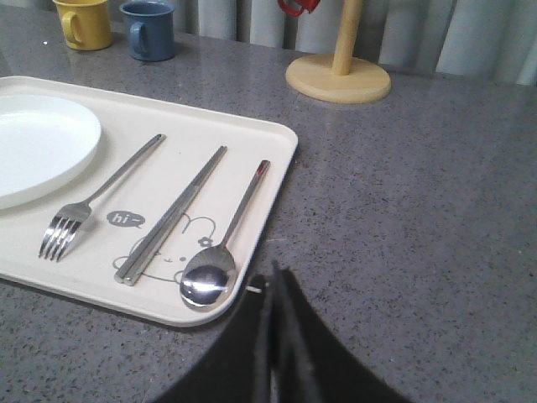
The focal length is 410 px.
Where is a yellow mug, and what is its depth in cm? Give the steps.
Position in the image: (85, 18)
Edge pixels: (61, 25), (109, 25)
Size in pixels = 109 - 61 = 48 px
Physical size ~ 6.8 cm
Distance from the camera = focal length * physical size / size in pixels = 410 * 6.8 / 48 = 58.1 cm
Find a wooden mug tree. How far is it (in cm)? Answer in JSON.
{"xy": [338, 77], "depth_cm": 57.7}
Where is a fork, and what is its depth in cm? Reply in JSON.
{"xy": [60, 232], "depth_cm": 31.0}
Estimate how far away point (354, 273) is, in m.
0.312
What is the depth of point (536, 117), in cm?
54.3
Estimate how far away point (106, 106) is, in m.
0.485
